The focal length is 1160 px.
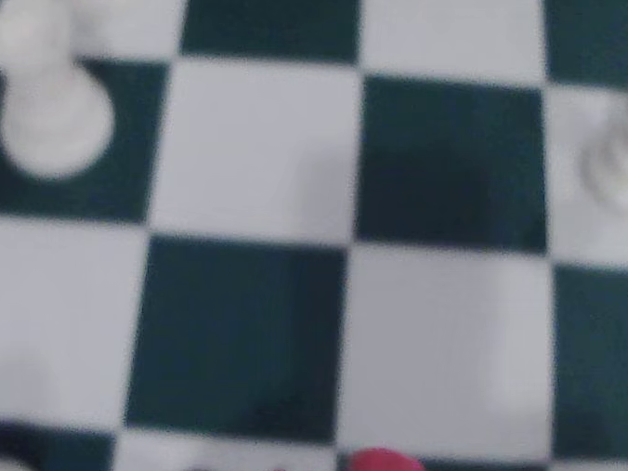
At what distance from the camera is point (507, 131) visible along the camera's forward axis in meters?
0.221

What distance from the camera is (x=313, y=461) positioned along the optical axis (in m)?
0.191

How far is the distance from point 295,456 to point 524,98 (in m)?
0.085

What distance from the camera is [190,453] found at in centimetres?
19.1

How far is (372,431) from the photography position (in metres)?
0.193

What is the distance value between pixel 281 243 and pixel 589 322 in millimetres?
58

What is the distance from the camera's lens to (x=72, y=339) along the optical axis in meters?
0.200

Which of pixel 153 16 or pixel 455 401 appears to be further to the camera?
pixel 153 16

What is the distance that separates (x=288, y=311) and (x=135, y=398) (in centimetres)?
3.1

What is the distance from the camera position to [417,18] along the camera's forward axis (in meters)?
0.232

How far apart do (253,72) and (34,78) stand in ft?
0.157

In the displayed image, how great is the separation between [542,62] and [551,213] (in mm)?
35

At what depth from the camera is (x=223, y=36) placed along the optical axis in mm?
230

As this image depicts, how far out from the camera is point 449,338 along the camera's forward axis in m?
0.201

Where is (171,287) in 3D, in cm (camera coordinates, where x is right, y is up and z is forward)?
(-2.5, -0.9, 20.5)

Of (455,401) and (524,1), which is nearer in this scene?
(455,401)

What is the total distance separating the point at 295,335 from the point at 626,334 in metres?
0.060

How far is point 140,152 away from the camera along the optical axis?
21.8cm

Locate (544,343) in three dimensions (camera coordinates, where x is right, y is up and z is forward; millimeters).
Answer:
(41, -19, 201)

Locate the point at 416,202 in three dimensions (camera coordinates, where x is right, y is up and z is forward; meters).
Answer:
(0.019, 0.006, 0.214)
